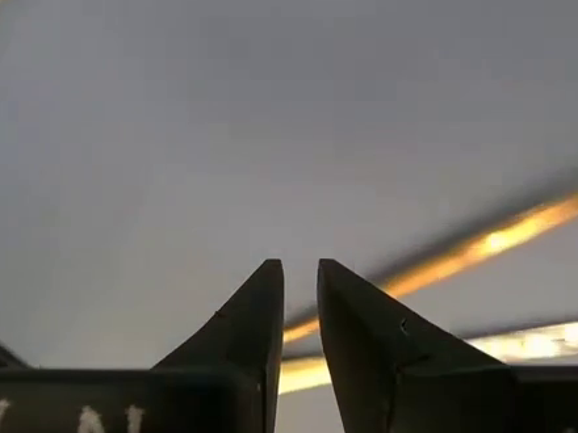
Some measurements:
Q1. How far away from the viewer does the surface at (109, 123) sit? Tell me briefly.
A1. The depth is 159 mm.

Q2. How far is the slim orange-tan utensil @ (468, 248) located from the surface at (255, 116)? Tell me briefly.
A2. It comes to 89 mm.

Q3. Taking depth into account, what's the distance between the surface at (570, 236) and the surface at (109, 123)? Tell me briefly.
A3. Roughly 168 mm.

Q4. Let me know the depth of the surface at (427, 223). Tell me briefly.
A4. Somewhere near 155 mm.

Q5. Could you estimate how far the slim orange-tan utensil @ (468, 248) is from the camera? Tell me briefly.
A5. Maybe 156 mm.

